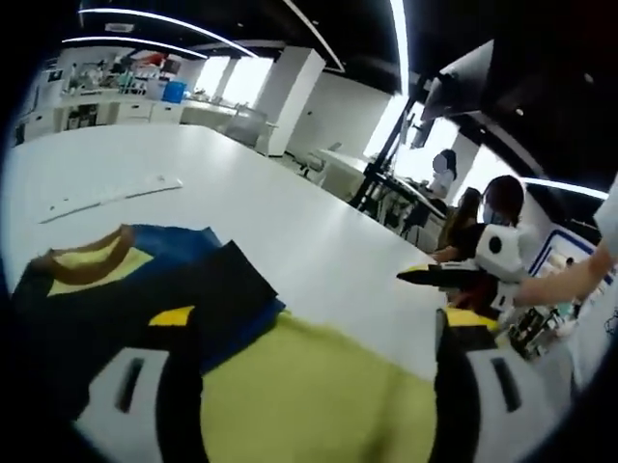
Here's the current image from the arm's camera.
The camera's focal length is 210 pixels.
the point at (256, 68) range from camera: 4.10 metres.
the point at (309, 277) depth value: 0.27 metres.
camera range to the point at (450, 344): 0.07 metres.
